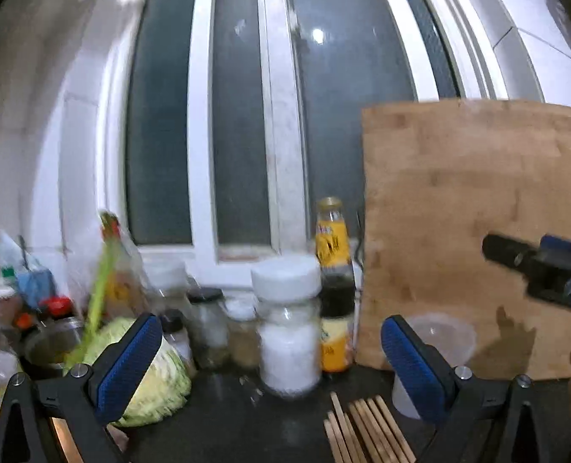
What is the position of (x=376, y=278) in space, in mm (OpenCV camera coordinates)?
(124, 63, 332)

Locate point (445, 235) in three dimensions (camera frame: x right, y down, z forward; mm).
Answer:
(202, 3, 282)

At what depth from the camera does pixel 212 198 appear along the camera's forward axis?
392 millimetres

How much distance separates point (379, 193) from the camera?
1.093 ft

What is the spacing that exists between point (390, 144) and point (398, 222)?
0.11 metres

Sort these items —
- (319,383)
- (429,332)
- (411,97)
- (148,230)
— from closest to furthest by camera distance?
(429,332) → (319,383) → (411,97) → (148,230)

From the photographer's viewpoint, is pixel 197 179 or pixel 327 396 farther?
pixel 197 179

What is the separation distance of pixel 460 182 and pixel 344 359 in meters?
0.27

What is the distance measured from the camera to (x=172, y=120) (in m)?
0.43

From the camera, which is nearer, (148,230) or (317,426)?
(317,426)

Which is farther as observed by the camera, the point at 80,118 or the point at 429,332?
the point at 80,118

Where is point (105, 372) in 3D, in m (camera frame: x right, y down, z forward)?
(-0.057, 0.045, 0.059)

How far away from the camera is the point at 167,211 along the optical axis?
45.7cm

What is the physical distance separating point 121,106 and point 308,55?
404mm

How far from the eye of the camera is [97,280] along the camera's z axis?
0.911 feet

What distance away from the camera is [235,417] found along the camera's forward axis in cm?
24.6

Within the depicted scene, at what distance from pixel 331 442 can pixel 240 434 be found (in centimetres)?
10.0

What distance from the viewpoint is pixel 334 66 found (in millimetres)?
360

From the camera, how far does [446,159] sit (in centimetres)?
28.1

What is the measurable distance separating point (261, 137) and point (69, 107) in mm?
422

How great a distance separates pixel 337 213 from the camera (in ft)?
0.97

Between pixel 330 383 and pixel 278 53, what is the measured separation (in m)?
0.51

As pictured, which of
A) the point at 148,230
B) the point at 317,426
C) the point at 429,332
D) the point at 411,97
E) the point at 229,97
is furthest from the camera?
the point at 148,230
